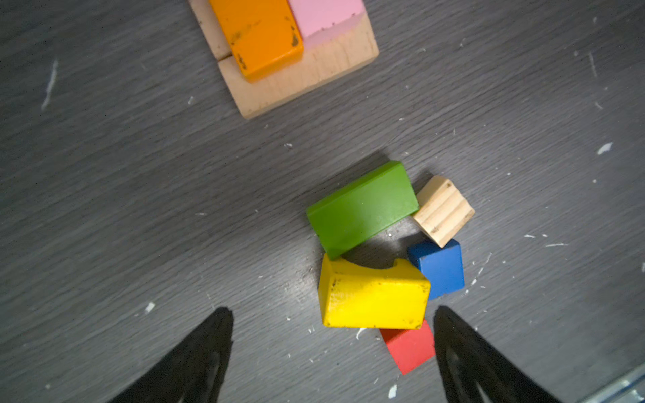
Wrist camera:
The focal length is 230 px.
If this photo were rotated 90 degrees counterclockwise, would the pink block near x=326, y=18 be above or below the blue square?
Below.
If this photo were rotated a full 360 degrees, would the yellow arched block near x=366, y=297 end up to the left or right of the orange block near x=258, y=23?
Right.
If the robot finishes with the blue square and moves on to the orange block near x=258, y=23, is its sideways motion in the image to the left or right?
Left.
